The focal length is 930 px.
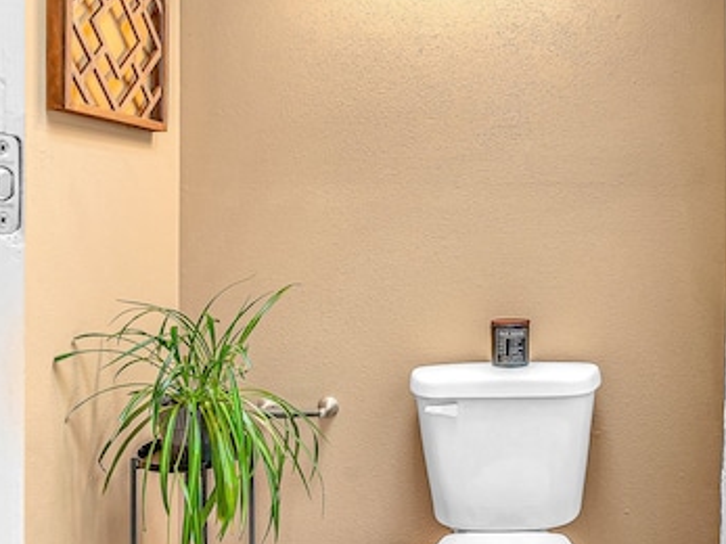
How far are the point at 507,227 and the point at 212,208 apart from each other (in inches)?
31.1

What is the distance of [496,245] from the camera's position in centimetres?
243

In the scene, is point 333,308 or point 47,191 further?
point 333,308

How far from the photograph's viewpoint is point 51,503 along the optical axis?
1.83 metres

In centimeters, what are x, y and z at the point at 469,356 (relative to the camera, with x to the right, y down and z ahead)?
(28, 22, 244)

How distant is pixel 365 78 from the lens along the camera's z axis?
2441 millimetres

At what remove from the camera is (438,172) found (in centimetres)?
244

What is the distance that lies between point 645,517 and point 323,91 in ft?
4.63

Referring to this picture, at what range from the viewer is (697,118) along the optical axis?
2373 millimetres

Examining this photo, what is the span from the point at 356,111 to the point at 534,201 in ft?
1.73

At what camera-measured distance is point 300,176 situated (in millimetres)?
2471

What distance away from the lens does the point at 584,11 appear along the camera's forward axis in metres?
2.39

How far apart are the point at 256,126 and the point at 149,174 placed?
0.33 metres

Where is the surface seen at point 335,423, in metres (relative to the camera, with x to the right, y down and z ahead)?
(-0.07, 0.41, 2.49)

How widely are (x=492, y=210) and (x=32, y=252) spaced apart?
118 cm

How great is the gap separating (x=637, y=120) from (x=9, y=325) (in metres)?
2.22

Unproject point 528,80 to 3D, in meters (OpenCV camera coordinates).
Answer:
(0.43, -0.50, 2.41)

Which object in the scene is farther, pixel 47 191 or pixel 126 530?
pixel 126 530

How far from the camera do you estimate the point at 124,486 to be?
216 cm

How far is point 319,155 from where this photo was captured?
247 centimetres
